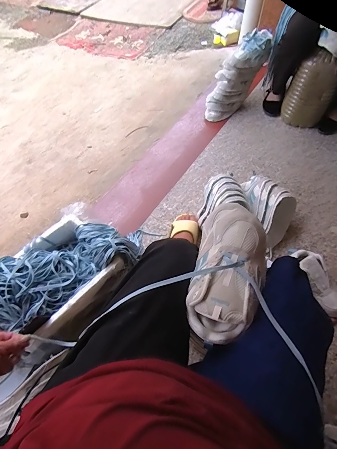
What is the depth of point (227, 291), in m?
0.437
